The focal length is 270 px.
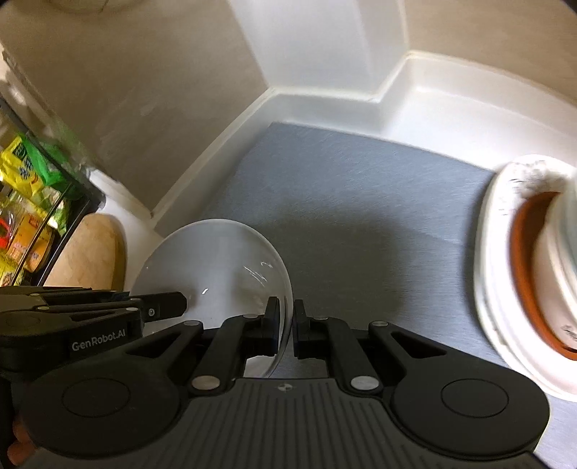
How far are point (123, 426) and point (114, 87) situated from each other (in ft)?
0.807

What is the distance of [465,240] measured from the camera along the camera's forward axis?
0.638 feet

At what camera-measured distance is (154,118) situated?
0.216 m

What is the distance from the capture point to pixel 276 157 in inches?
11.93

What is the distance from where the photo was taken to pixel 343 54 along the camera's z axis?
9.22 inches

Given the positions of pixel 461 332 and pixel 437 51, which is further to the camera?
pixel 437 51

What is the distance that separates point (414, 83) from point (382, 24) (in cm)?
14.1

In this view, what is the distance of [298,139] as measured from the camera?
0.309 metres

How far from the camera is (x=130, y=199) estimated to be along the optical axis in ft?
0.928

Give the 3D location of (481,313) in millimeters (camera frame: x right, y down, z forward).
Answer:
(144, 52, 154)

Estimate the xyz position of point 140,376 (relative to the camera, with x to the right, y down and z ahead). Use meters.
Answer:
(-0.036, 0.033, 0.053)

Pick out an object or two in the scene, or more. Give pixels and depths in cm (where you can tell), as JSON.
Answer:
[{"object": "beige wall panel", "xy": [126, 90], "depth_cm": 18.1}, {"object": "black rack", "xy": [32, 202]}, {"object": "white bowl", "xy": [216, 260], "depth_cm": 17.1}, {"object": "grey mat", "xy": [361, 202], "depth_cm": 24.6}]

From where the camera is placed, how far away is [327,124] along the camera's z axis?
0.318 m

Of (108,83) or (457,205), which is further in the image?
(457,205)

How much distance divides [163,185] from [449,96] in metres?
0.403

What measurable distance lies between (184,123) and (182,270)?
0.164m

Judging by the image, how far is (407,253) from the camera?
20.9cm

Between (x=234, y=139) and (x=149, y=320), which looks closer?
(x=149, y=320)
